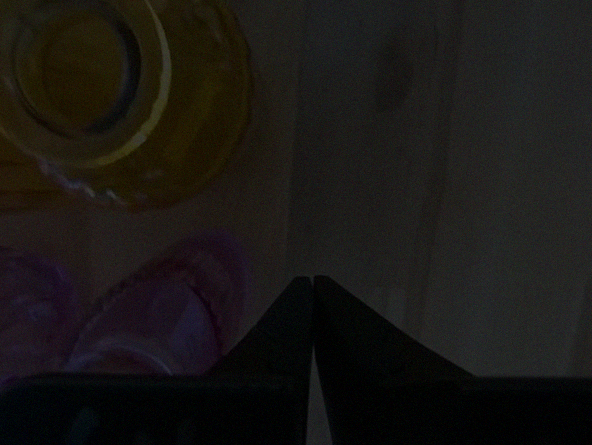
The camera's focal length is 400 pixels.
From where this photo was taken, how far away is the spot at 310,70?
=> The distance from the camera to the spot at 310,70 is 202 mm.
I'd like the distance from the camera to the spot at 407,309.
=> In camera coordinates, the spot at 407,309 has a depth of 224 mm.
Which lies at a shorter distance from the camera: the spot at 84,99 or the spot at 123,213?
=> Depth-wise, of the spot at 84,99 and the spot at 123,213, the nearer is the spot at 84,99.
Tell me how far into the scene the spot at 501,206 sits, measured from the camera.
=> The estimated depth of the spot at 501,206 from the camera is 214 mm.
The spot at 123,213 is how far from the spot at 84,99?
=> The direct distance between the spot at 84,99 and the spot at 123,213 works out to 107 mm.
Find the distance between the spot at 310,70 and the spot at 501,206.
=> Taking depth into account, the spot at 310,70 and the spot at 501,206 are 122 mm apart.
